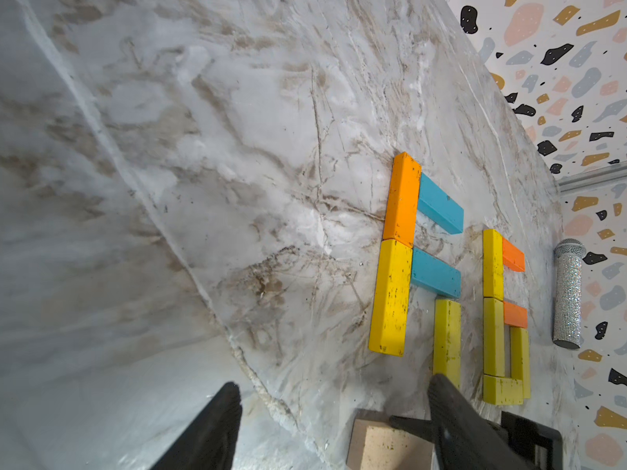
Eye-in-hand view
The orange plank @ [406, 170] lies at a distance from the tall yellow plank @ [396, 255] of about 8.3 cm.
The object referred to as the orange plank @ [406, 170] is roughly 8.6 cm long.
